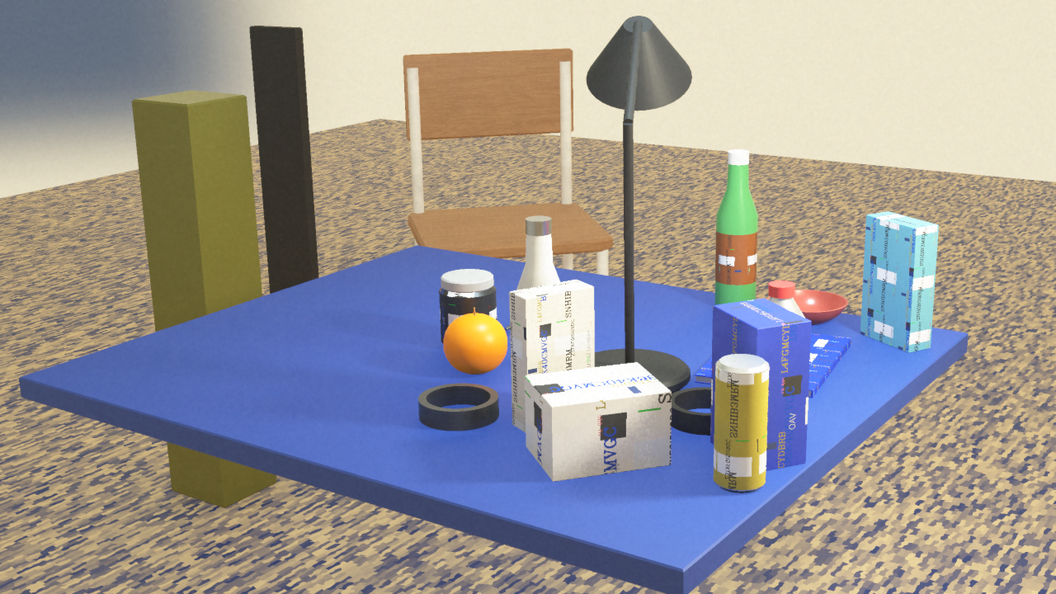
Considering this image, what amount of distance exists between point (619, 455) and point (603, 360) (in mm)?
313

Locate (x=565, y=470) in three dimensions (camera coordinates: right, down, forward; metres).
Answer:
(0.039, 0.181, 1.399)

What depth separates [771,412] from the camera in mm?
1397

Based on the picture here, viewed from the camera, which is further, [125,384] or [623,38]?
[623,38]

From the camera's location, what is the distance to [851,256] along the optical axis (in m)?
4.663

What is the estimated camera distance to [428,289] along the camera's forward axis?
2.108m

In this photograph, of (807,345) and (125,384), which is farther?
(125,384)

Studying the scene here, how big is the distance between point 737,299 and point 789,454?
564 mm

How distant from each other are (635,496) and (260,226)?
4122mm

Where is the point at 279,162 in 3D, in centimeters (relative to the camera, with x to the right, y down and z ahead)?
(-77.4, -41.7, 417.7)

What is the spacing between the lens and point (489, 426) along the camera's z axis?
1552 millimetres

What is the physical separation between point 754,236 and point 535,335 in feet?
1.855

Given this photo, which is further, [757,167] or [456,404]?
[757,167]

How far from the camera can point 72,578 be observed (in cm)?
251.8

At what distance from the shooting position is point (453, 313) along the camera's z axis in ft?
5.898

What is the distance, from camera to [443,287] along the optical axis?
1.805 m

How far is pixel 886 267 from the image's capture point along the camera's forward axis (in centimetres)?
178.3
